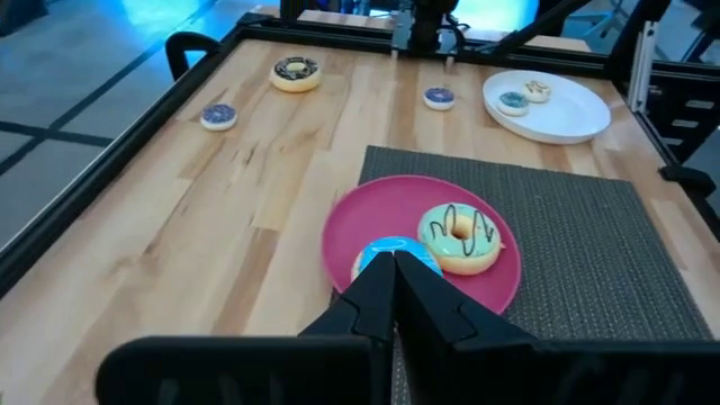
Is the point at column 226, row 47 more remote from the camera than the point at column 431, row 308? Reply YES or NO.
YES
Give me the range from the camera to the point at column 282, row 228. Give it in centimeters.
40.0 centimetres
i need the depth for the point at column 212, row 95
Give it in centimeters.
58.2 centimetres
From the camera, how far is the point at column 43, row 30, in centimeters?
270.5 centimetres
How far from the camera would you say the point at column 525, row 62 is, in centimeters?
70.4 centimetres
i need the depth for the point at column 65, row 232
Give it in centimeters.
38.0 centimetres
